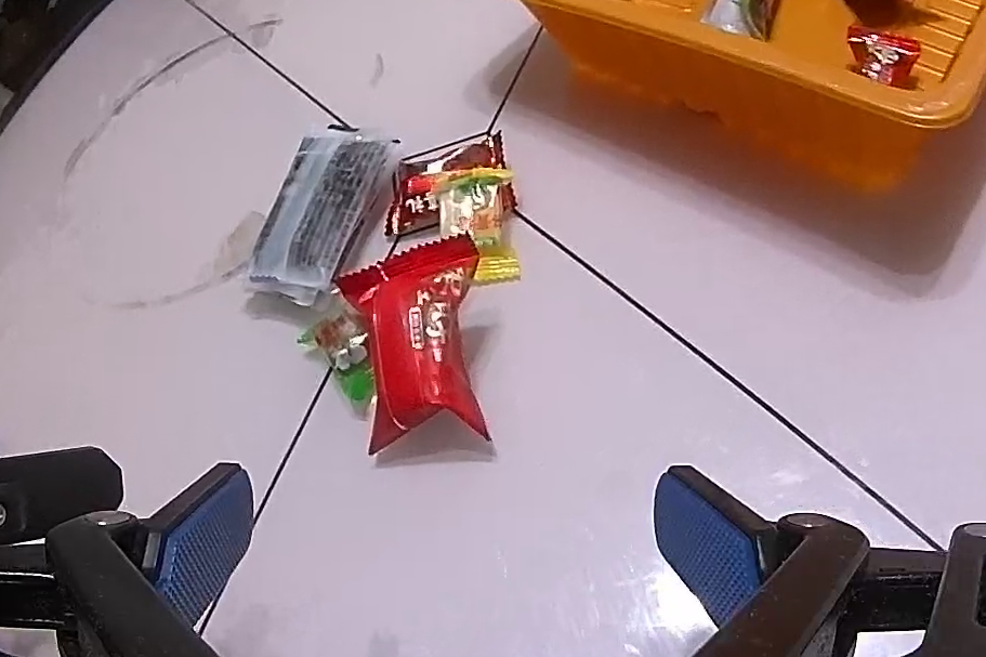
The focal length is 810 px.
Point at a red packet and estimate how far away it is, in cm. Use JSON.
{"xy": [409, 300], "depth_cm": 25.7}
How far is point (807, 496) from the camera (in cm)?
21.7
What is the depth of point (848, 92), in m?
0.211
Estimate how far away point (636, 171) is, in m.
0.312
